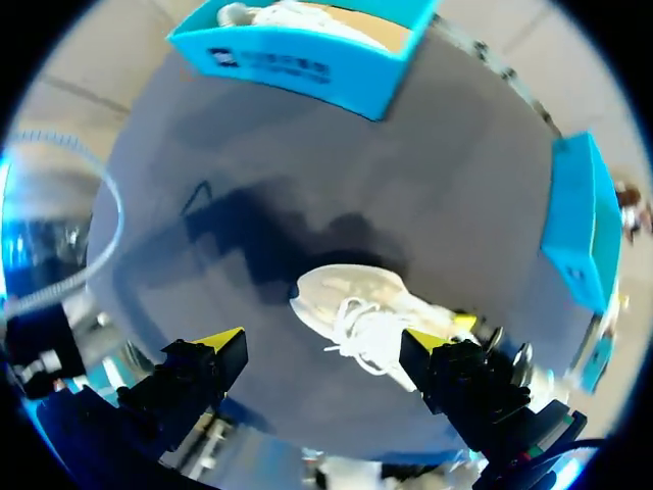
Depth to pixel column 434, row 196, please. Report lengths in mm. Use a full sentence.
From the viewpoint of this photo, pixel column 434, row 196 is 284 mm away.
From pixel column 405, row 404, how far is pixel column 397, row 273 in mm? Use a full sentence.
A straight line from pixel column 405, row 404 to pixel column 397, row 273 would be 277 mm long.
In this image, is pixel column 424, row 212 over 180 mm away from the camera?
yes
How far off is pixel column 397, row 273 from whoever took this picture in mm? Use a full sentence.
In camera coordinates, pixel column 397, row 273 has a depth of 298 mm.
How far away does pixel column 282, row 166 sit from the point where this was shot in mm? Use a full sentence.
The distance between the lens and pixel column 282, row 166 is 290 mm.
Estimate how far from the lens pixel column 405, row 404 is. Report lengths in mm. Use a full sentence.
From the lens, pixel column 405, row 404 is about 322 mm away.
How far is pixel column 247, row 137 from where the picture was taken in mm? Use a full sentence.
The camera sees pixel column 247, row 137 at a depth of 287 mm.
